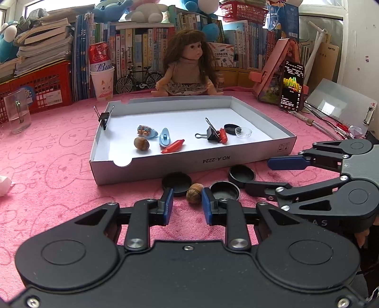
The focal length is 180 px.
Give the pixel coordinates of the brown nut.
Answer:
(194, 193)

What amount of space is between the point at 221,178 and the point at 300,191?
0.346 feet

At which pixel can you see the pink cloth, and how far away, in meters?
(59, 166), 0.211 meters

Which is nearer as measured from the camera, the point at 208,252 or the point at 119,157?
the point at 208,252

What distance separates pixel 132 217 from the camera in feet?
0.26

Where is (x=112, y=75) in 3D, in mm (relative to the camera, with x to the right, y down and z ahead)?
(-234, -227, 476)

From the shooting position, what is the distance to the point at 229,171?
0.699 feet

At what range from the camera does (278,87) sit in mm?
528

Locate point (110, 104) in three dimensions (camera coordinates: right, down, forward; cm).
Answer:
(-17.3, -10.0, 35.5)

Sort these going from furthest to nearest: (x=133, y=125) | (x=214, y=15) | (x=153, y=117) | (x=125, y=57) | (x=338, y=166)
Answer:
(x=214, y=15) > (x=125, y=57) > (x=153, y=117) > (x=133, y=125) > (x=338, y=166)

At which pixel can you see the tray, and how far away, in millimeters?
(165, 166), 202 millimeters

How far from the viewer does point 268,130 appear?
12.66 inches

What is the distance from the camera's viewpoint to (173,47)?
467 millimetres

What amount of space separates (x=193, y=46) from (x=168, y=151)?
0.40 meters

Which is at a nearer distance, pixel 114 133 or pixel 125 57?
pixel 114 133

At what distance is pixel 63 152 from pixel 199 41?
0.47 meters

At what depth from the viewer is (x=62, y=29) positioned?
1.109ft

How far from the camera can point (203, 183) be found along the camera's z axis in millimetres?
207

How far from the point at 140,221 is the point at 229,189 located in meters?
0.13

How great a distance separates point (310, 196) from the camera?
120mm
